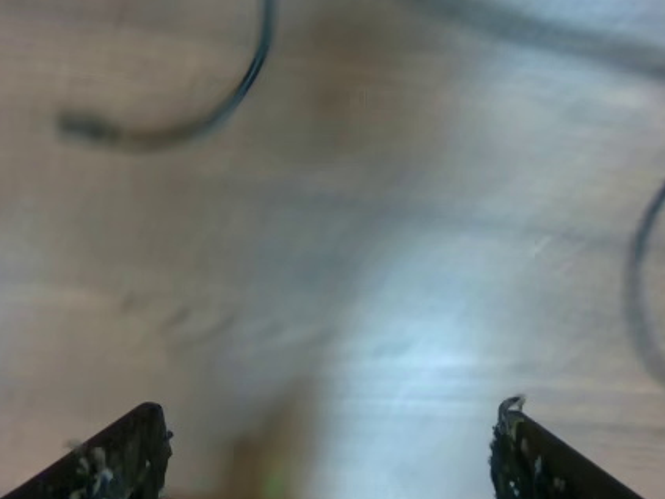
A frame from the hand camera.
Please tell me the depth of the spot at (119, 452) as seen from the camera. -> 75 mm
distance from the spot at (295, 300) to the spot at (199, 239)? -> 68 mm
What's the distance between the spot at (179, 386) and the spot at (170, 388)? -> 8 mm
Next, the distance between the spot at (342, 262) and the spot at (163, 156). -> 118 mm
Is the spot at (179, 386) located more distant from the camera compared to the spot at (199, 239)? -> yes
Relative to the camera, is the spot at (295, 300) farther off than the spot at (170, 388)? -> no
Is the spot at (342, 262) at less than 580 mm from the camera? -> yes
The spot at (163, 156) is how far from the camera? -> 287 mm
